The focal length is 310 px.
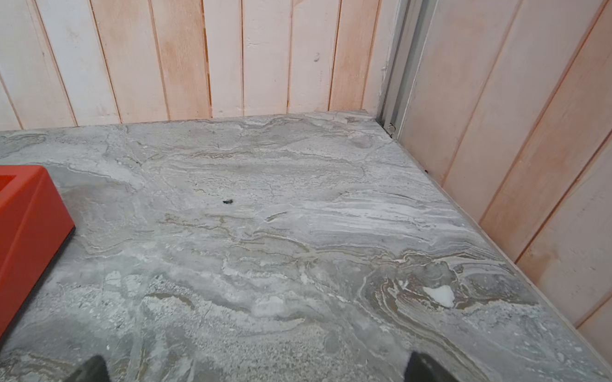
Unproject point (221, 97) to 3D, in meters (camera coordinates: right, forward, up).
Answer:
(-0.127, 0.446, 0.129)

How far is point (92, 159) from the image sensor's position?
357 millimetres

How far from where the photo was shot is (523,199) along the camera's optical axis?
0.334 meters

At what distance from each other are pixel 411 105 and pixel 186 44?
330mm

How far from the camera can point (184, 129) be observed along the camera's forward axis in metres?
0.432

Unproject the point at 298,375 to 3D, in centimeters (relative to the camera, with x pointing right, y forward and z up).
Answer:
(-0.6, 19.4, -10.8)

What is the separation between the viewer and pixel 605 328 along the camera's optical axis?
10.88 inches

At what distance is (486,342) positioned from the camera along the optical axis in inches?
8.95

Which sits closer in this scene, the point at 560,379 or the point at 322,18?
the point at 560,379

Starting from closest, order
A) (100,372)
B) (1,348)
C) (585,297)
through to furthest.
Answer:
1. (100,372)
2. (1,348)
3. (585,297)

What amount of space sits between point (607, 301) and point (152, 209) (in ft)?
1.282

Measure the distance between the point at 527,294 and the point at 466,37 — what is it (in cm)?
27.0

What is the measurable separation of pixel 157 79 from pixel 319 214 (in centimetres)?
29.4

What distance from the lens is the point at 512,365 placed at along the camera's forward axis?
0.218 m

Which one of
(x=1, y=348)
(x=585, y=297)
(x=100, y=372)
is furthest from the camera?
(x=585, y=297)

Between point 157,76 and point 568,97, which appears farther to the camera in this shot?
point 157,76

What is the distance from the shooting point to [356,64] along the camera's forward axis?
0.469 m

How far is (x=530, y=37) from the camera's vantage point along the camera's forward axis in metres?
0.320

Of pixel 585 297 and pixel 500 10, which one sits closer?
pixel 585 297

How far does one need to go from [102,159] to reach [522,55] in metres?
0.466

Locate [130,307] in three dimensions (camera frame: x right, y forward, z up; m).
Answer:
(-0.131, 0.212, -0.081)

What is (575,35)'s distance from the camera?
0.933ft

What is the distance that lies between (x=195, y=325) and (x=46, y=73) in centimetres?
39.5
